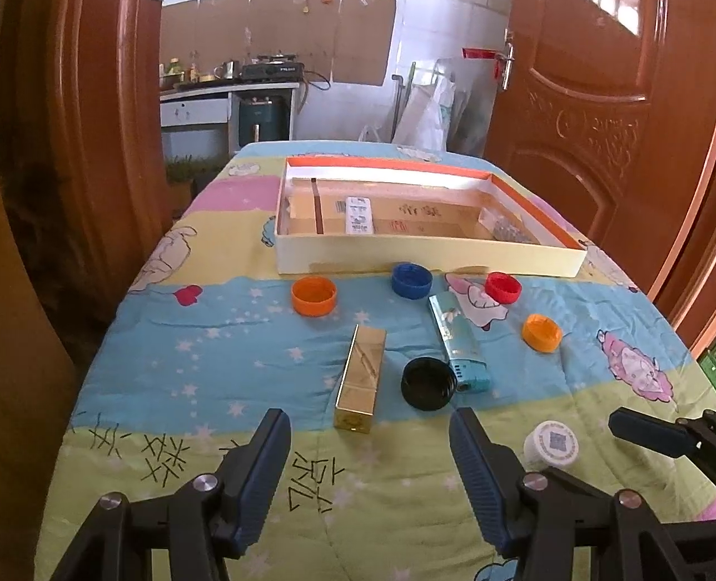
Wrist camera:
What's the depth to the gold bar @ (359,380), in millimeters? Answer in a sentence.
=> Looking through the camera, the gold bar @ (359,380) is about 165 mm away.
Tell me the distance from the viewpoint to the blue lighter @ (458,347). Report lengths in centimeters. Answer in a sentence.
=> The blue lighter @ (458,347) lies at roughly 19.8 cm from the camera.
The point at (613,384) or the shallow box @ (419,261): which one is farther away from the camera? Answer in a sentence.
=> Of the pair the point at (613,384) and the shallow box @ (419,261), the one farther out is the shallow box @ (419,261).
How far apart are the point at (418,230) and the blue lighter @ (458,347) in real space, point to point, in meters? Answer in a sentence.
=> From the point at (418,230) to the blue lighter @ (458,347) it is 0.169 m.
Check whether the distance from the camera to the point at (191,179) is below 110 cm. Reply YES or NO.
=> NO
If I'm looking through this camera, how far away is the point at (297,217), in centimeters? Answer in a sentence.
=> Relative to the camera, the point at (297,217) sits at a depth of 33.3 cm.
